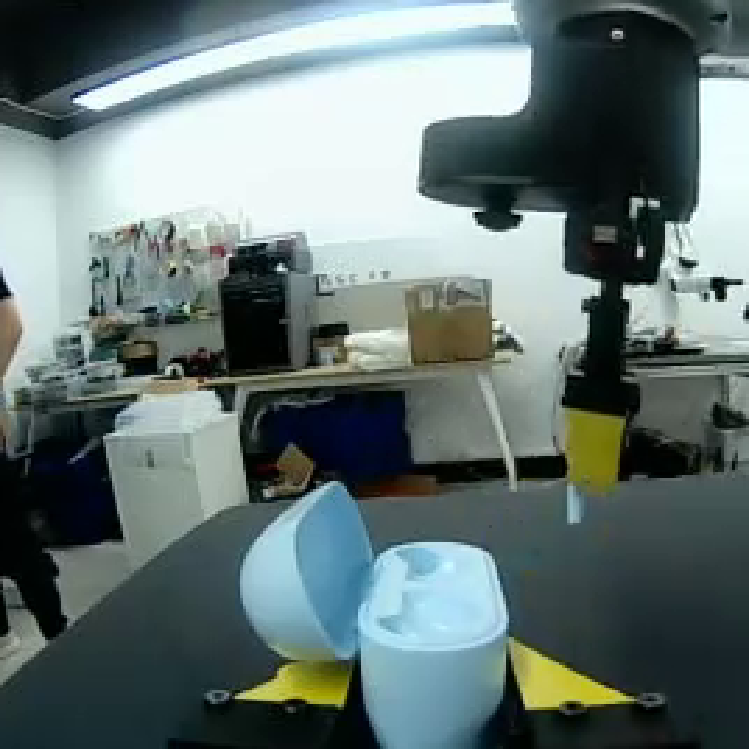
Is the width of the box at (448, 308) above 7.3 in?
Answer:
yes
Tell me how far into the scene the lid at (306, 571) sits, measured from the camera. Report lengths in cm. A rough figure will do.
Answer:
10 cm
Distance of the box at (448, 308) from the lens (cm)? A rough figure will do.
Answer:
239 cm
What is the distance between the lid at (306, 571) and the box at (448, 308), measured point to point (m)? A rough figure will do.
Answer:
2.34 m
